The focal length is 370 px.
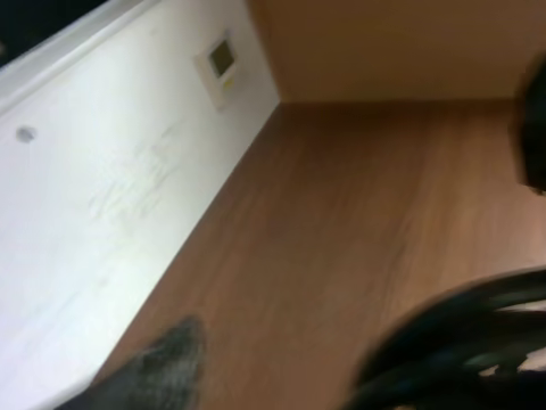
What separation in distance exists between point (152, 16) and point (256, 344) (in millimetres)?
567

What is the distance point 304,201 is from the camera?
73.2cm

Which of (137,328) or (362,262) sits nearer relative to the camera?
(362,262)

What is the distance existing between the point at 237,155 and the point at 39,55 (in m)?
0.431

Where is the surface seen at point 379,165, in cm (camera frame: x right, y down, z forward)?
(21.7, -8.0, 73.4)

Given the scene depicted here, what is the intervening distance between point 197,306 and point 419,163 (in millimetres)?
491

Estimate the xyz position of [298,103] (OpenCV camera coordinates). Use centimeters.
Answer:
(7.2, -27.6, 100.1)

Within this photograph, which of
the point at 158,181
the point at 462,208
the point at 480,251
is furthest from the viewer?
the point at 158,181

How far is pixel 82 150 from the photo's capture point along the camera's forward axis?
1.851 feet

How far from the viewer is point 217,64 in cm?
79.0

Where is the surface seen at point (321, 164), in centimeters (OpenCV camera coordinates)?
(10.6, -8.7, 79.4)

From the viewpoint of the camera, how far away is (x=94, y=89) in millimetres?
573

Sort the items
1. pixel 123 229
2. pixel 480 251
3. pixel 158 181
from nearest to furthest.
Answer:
1. pixel 480 251
2. pixel 123 229
3. pixel 158 181

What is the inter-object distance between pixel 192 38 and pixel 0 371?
2.010 feet

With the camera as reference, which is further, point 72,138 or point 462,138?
point 462,138

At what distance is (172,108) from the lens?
70.2cm

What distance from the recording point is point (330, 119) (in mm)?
901

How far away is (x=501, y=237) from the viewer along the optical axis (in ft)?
1.764

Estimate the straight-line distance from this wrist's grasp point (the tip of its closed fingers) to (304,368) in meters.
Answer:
0.455

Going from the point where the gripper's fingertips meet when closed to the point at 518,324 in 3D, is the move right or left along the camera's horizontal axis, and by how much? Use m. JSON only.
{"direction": "right", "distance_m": 0.042}

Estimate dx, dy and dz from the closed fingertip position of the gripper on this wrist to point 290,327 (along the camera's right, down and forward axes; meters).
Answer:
(0.020, 0.150, 0.460)

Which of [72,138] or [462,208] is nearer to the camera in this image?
[72,138]

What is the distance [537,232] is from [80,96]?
0.707 m

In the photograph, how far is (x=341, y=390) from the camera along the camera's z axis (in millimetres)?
469

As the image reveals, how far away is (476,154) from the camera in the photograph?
0.672 meters

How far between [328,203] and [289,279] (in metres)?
0.175

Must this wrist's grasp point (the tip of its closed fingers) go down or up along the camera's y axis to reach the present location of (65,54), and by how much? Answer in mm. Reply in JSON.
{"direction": "up", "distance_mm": 245}
